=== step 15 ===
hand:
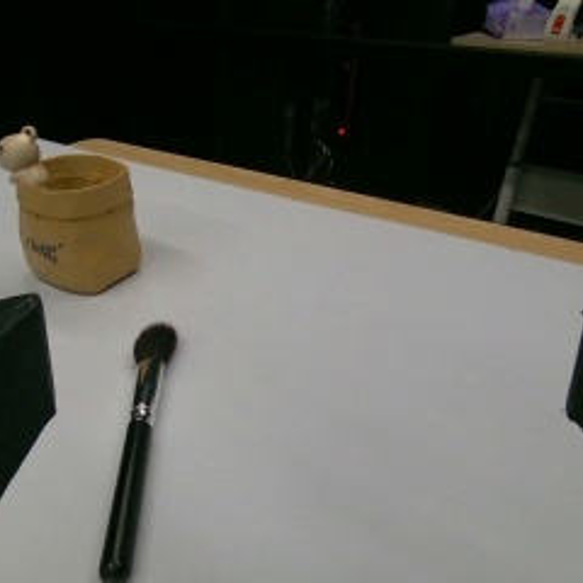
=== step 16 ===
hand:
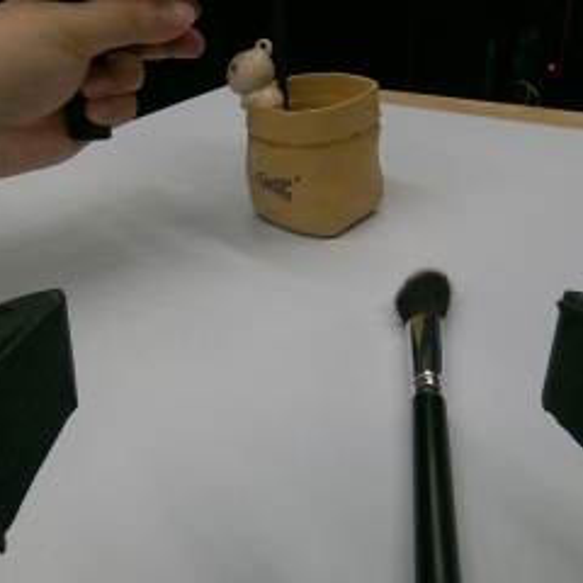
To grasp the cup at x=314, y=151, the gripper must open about seven centimetres.
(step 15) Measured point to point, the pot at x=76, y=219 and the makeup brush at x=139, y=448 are seventeen centimetres apart.
